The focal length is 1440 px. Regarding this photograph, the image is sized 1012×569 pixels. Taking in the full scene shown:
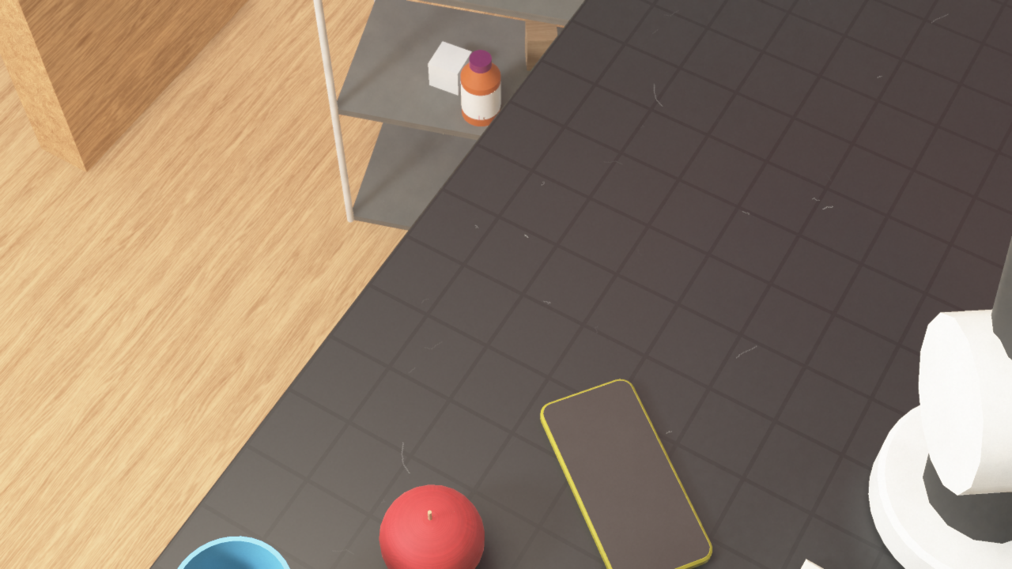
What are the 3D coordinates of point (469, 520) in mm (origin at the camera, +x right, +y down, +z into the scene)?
(-24, 151, 923)

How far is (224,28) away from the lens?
95.94 inches

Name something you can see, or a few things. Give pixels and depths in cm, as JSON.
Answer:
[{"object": "phone", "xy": [624, 480], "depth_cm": 99.0}]

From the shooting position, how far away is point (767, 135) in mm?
1163

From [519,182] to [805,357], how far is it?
10.31 inches

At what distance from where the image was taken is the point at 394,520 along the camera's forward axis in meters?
0.921

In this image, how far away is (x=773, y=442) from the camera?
1.015m

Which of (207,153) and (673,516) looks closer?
(673,516)

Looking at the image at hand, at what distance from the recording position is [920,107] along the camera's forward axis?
1.179 m

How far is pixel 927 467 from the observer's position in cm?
95.2

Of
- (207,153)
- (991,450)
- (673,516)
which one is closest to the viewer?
(991,450)

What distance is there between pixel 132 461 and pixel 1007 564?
1368 mm

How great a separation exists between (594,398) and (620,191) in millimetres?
190

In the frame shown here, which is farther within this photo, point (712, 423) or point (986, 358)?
point (712, 423)

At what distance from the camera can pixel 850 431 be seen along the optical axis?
1.020 meters

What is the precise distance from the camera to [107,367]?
208.5cm

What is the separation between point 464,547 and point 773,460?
237 millimetres

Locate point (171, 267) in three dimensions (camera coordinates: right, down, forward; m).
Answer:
(-0.507, -0.026, 2.177)
